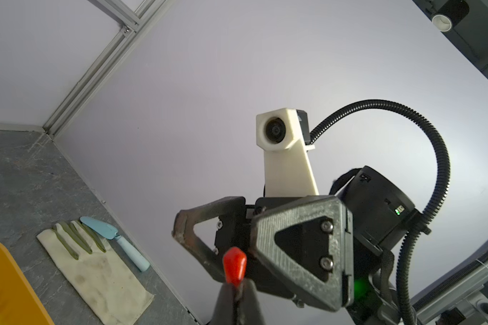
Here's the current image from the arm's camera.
What's the span of the beige glove along its longest direction?
(A) 25.2 centimetres (B) 13.3 centimetres
Answer:
(A) 25.2 centimetres
how wide the beige glove is?
(A) 5.5 centimetres (B) 11.5 centimetres
Answer:
(B) 11.5 centimetres
